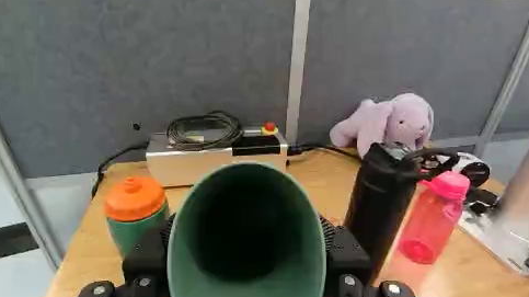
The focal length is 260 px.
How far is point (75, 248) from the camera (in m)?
0.51
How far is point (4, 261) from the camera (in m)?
1.34
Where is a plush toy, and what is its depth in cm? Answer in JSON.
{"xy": [403, 120], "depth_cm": 67.2}
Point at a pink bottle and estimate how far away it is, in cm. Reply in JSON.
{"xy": [437, 209], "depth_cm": 43.2}
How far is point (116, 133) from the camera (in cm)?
78.8
